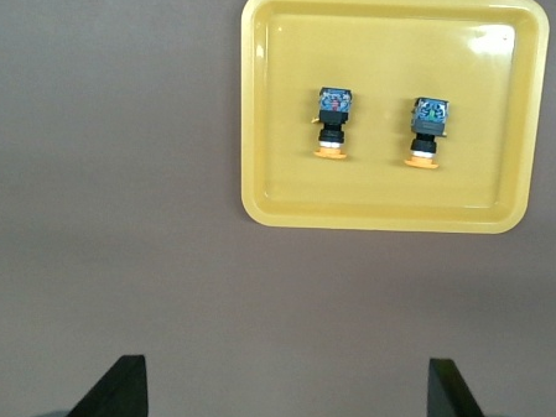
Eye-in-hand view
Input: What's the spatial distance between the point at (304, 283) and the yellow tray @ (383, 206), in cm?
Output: ~14.0cm
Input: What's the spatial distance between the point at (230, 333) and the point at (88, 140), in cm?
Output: ~29.7cm
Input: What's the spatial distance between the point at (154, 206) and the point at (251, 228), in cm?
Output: ~12.2cm
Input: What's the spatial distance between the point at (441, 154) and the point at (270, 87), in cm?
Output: ~21.6cm
